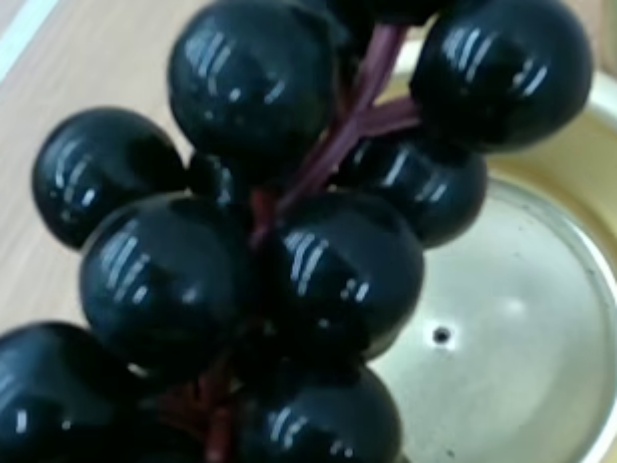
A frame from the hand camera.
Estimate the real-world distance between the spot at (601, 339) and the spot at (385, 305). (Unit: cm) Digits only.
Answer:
18.1
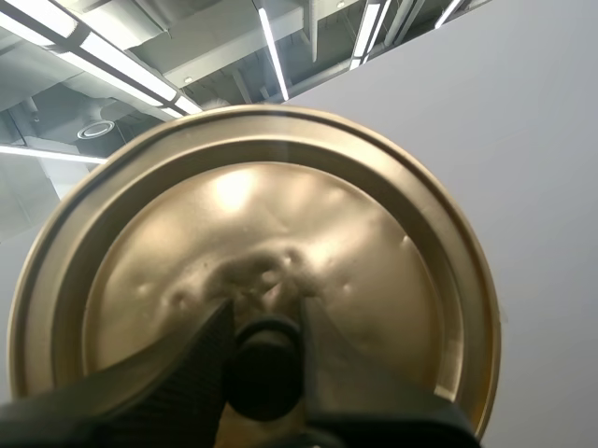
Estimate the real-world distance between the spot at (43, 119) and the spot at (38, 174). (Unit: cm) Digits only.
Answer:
36.3
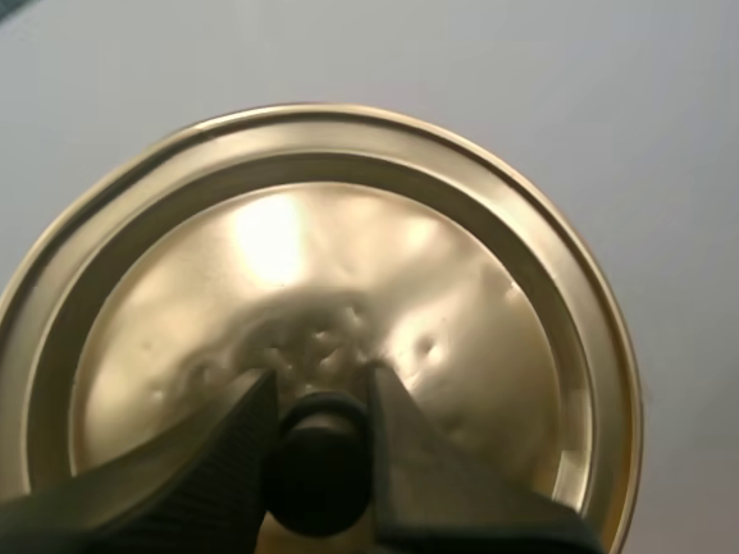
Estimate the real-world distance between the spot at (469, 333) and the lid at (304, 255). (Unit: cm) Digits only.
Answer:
5.1
